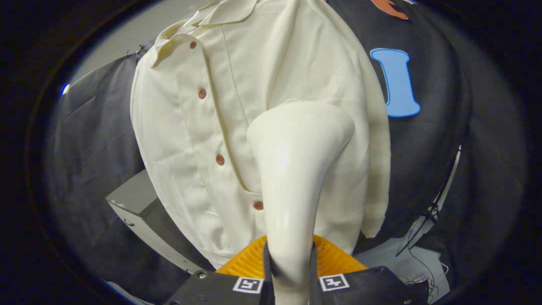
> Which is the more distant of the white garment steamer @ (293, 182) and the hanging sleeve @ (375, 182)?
hanging sleeve
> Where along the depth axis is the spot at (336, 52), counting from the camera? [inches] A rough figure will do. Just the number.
6
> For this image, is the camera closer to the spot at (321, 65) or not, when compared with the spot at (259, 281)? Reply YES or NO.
NO.
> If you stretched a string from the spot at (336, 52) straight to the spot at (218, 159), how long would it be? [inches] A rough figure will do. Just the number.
8
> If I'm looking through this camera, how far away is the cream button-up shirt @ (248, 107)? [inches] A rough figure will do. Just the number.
7
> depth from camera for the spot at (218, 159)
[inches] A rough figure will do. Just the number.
8
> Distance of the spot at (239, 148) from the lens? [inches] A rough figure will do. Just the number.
8
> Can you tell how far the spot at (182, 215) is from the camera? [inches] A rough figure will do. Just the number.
11
